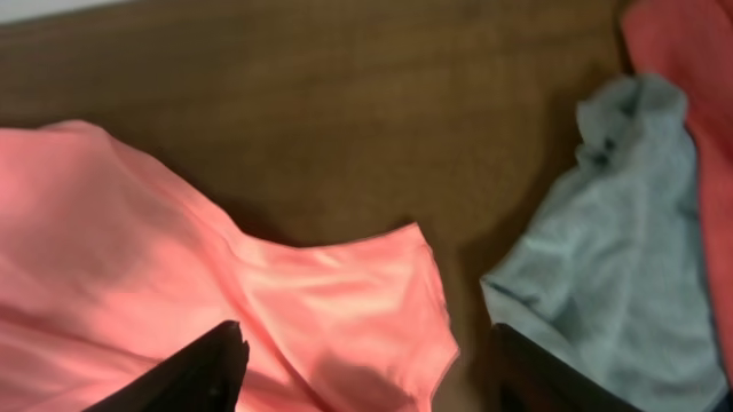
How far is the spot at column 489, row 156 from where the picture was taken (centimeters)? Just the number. 25.7
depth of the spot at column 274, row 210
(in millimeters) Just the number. 277
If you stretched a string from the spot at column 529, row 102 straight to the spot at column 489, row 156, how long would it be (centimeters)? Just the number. 4.8
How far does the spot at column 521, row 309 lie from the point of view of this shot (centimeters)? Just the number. 20.3
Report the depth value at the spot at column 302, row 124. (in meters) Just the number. 0.287
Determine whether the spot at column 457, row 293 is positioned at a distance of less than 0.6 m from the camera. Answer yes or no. Yes
